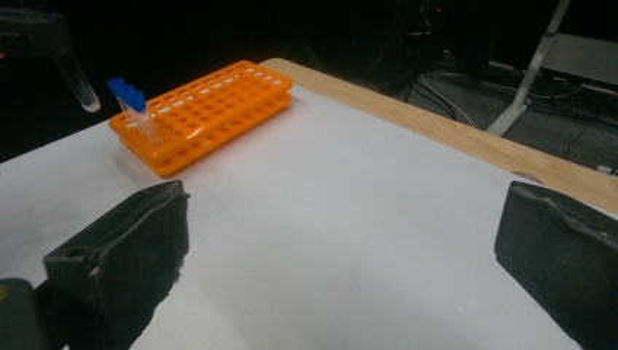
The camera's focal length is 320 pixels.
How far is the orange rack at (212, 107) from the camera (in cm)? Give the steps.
Actual size: about 24.3 cm
Edges: (132, 150), (290, 79)
Apparent size = sqrt((290 - 132)^2 + (150 - 79)^2) = 173 px
Depth = focal length * actual size / apparent size = 320 * 24.3 / 173 = 44.9 cm
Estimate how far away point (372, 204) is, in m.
0.36
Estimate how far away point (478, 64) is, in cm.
154.9
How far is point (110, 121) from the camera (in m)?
0.42
